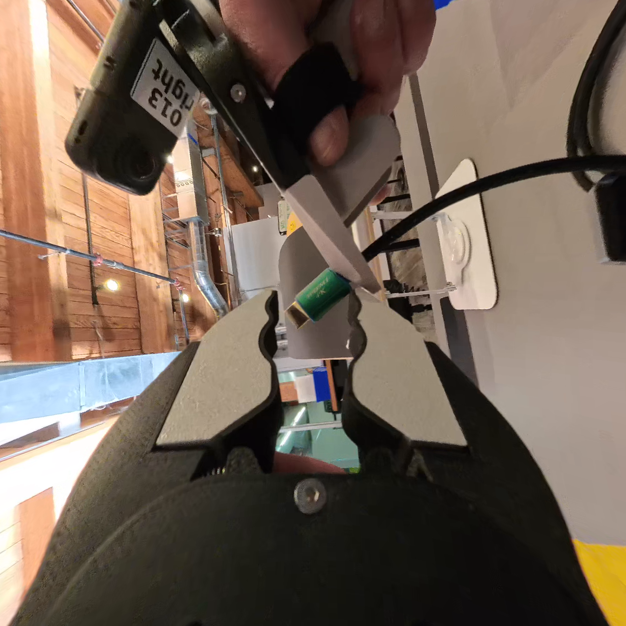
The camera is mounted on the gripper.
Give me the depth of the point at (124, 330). 3041 mm
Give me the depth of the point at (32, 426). 1386 mm
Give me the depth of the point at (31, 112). 2115 mm
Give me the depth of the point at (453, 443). 61 mm
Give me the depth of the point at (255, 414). 67 mm
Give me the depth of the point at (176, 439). 62 mm
